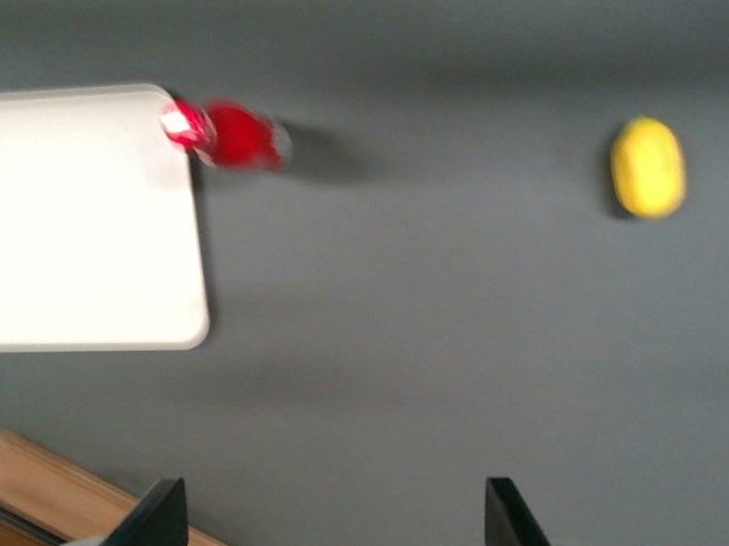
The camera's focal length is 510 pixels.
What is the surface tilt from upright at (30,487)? 5°
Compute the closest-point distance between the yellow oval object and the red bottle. 0.293 meters
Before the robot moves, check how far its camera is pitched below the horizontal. 79°
